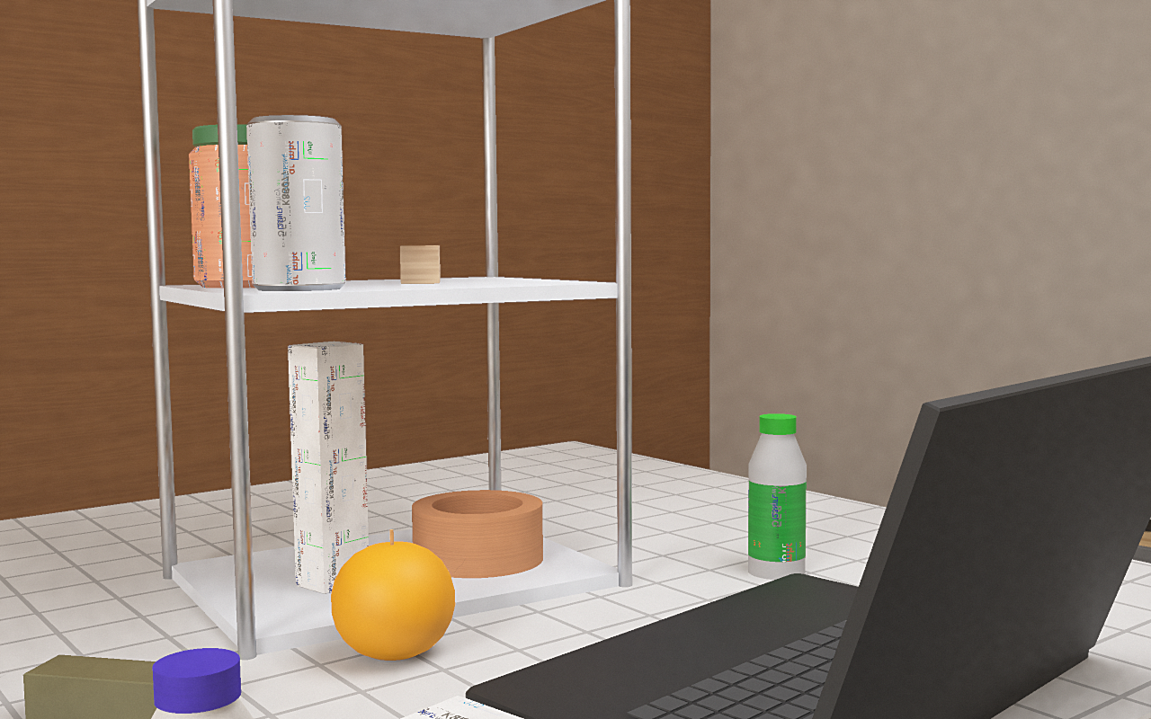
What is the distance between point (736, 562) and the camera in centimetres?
102.1

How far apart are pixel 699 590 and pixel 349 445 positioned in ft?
0.976

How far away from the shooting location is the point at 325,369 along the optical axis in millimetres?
887

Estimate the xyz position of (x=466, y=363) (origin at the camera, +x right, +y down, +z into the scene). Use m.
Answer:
(-0.382, 0.014, 4.135)

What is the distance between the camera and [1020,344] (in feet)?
13.453

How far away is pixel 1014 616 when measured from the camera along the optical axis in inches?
25.18

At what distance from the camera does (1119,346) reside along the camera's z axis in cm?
386.1

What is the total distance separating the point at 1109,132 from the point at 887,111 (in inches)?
32.36

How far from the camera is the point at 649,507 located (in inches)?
48.50

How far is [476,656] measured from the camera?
79.5 cm

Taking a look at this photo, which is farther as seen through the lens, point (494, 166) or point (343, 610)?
point (494, 166)

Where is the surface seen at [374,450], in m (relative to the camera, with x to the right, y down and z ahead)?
(-0.659, 0.299, 3.886)

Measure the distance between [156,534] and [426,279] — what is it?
40.8cm

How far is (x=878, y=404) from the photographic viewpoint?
4515 mm

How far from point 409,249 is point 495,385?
0.218 metres

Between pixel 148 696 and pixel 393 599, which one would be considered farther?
pixel 393 599

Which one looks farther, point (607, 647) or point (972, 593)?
point (607, 647)

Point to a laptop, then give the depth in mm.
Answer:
[938,589], 546 mm
